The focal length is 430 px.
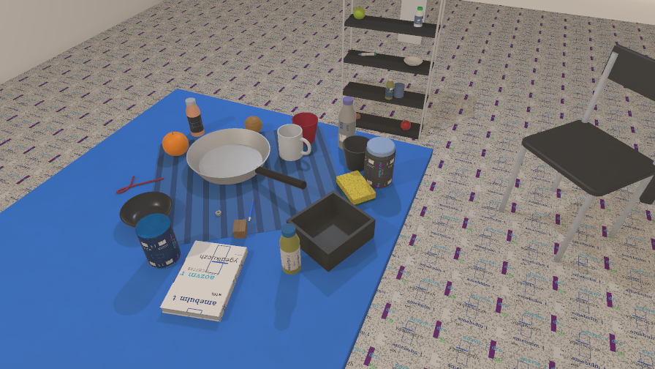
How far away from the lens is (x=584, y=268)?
6.693ft

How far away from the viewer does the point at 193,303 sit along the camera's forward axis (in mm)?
897

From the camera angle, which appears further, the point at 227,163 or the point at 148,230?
the point at 227,163

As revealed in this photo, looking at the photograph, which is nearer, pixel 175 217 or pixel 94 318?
pixel 94 318

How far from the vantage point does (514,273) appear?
2018 millimetres

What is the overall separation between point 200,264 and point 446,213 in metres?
1.63

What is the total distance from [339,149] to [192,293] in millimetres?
629

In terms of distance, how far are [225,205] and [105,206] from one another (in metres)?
0.32

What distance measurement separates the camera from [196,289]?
923mm

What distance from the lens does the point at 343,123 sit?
1272 millimetres

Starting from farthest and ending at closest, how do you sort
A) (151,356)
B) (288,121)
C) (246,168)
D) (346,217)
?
(288,121) > (246,168) > (346,217) > (151,356)

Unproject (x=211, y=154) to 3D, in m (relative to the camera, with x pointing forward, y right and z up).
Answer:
(1.310, -0.352, 0.092)

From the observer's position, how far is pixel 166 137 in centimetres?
127.2

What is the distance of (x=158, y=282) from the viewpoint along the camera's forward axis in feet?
3.15

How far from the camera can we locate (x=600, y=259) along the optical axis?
81.88 inches

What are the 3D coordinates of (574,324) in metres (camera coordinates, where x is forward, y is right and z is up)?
(1.817, 1.039, -0.590)

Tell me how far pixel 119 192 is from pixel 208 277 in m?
0.43
